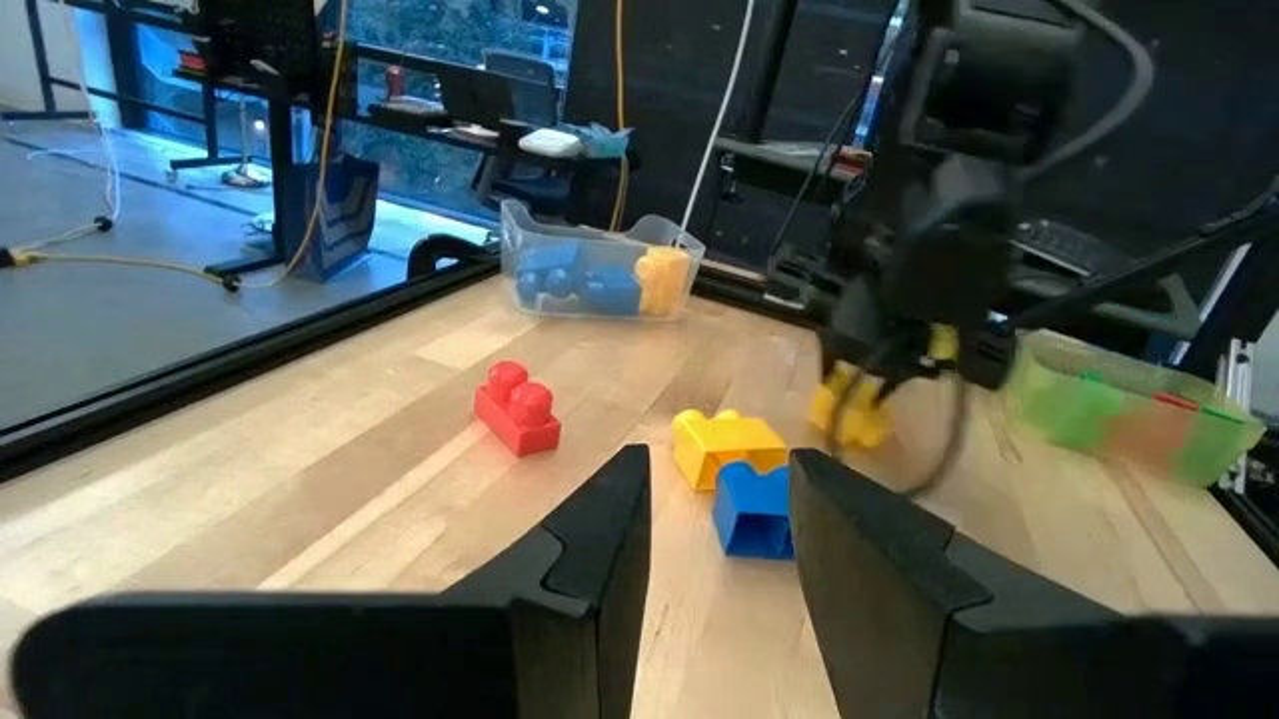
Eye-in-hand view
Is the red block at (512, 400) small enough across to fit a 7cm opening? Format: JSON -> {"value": true}
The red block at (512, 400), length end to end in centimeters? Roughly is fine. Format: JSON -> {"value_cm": 7}
